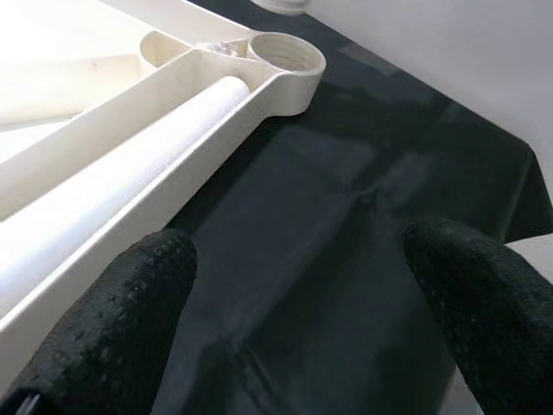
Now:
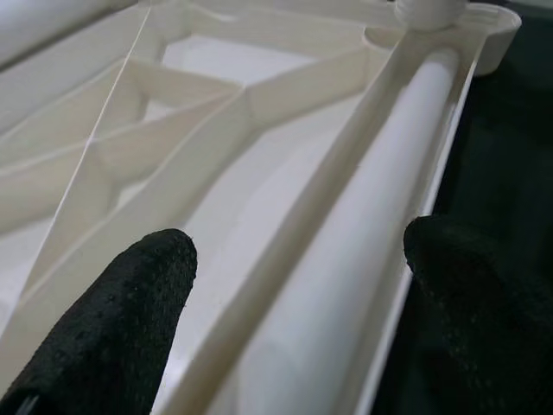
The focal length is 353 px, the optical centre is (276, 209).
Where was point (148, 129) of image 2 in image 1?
out of view
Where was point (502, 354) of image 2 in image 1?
on the gripper
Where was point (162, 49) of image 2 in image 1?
out of view
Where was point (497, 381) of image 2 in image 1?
on the gripper
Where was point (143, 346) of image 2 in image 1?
on the gripper
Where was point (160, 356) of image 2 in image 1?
on the gripper
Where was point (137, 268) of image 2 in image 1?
on the gripper
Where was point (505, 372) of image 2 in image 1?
on the gripper
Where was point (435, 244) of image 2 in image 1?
on the gripper
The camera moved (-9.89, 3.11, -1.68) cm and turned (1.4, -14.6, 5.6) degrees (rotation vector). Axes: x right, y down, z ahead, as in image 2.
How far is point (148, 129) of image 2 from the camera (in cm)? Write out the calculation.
In image 1: out of view, so can't triangulate
Depth by eye ≈ 20.3 cm
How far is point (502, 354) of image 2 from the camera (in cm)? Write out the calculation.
In image 1: it moves with the camera, so can't triangulate
Depth by eye ≈ 6.3 cm
